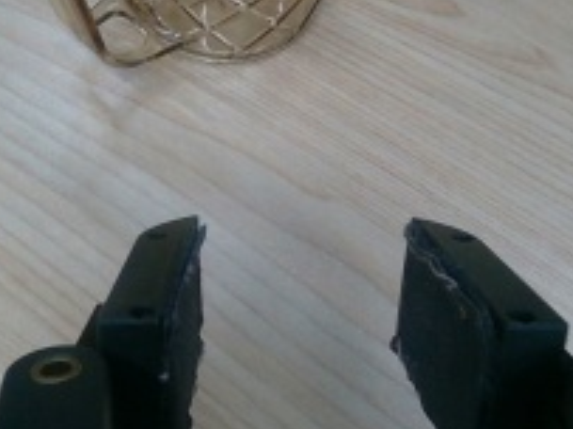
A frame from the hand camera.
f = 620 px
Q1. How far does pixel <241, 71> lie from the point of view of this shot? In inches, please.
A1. 8.2

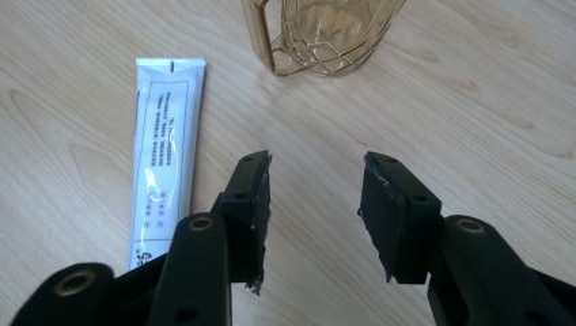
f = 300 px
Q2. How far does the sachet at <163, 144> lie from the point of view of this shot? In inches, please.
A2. 6.9

